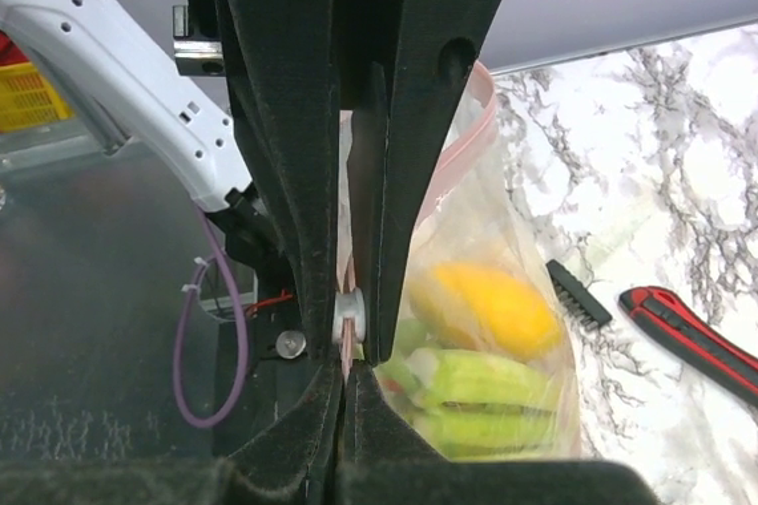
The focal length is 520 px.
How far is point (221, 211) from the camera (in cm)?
41.9
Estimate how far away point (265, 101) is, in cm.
10.1
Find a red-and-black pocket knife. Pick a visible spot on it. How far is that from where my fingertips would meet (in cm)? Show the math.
Where the fingertips would meet: at (349, 372), depth ~ 14.9 cm
Red-and-black pocket knife: at (657, 312), depth ~ 43.5 cm
Ahead = object depth - fingertip depth = 43.5 - 14.9 = 28.6 cm
Right of the fingertips ~ 24.7 cm
Down from the fingertips ~ -1.1 cm
Distance = sqrt(ahead**2 + right**2 + down**2) = sqrt(28.6**2 + 24.7**2 + (-1.1)**2) = 37.8 cm
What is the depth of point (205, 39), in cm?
14.4
